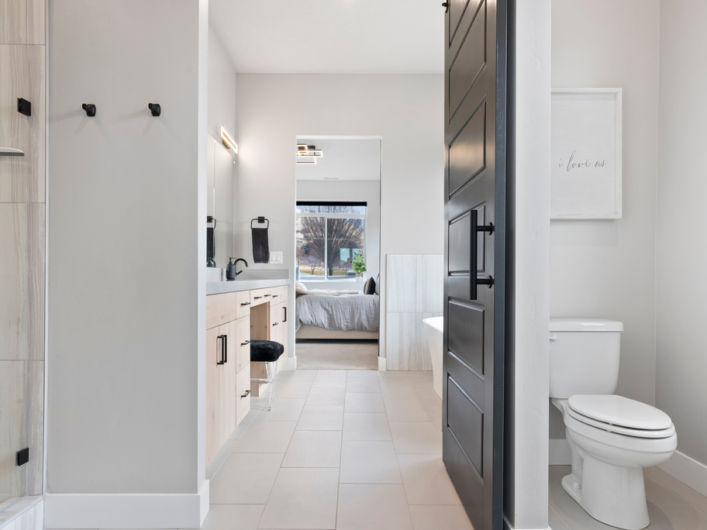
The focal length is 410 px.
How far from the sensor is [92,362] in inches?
59.8

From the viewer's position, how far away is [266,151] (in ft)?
13.3

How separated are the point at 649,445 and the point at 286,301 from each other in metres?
3.08

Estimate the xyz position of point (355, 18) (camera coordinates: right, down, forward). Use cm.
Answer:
(2, -191, 314)

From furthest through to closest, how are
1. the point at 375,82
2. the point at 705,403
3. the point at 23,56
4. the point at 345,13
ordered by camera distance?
the point at 375,82 → the point at 345,13 → the point at 705,403 → the point at 23,56

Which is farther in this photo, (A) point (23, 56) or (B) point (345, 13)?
(B) point (345, 13)

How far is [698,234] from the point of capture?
1.85 meters

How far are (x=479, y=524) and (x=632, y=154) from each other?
1.87 m

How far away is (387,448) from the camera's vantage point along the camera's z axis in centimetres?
222

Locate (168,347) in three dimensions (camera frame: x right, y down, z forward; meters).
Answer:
(-0.70, 0.31, 1.54)

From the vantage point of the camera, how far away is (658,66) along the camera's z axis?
81.0 inches

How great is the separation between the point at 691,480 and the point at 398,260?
2.66 m

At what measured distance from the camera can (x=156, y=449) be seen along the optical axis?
152 centimetres

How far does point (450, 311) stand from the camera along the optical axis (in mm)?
1947

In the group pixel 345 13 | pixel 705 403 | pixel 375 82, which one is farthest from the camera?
pixel 375 82

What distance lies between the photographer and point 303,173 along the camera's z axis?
7.82 m

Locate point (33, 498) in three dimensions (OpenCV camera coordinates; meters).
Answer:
(-1.16, 0.85, 1.48)

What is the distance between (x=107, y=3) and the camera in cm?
153

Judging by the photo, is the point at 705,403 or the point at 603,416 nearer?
the point at 603,416

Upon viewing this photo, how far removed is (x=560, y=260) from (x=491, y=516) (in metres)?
1.28

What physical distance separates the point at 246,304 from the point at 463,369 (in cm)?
135

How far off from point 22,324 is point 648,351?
2.77 meters

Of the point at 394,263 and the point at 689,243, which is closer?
the point at 689,243
